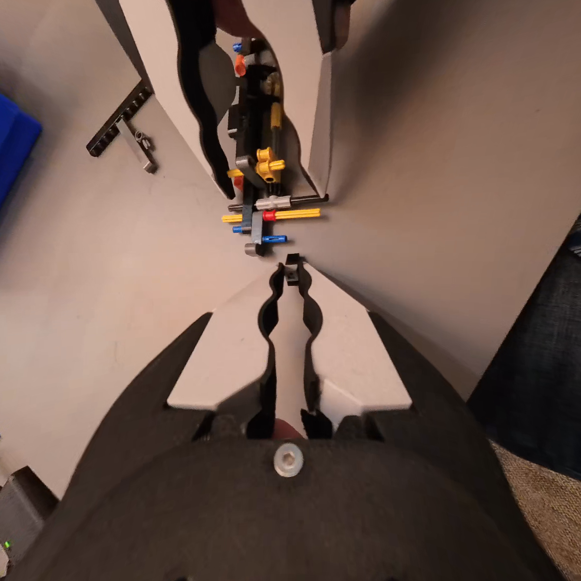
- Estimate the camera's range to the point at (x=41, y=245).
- about 232 mm
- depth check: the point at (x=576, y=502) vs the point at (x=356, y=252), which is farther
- the point at (x=576, y=502)
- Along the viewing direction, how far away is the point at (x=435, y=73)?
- about 147 mm
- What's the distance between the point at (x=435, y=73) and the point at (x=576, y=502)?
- about 1102 mm
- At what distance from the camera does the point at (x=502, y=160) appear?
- about 137 mm
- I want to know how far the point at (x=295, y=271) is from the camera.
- about 147 mm
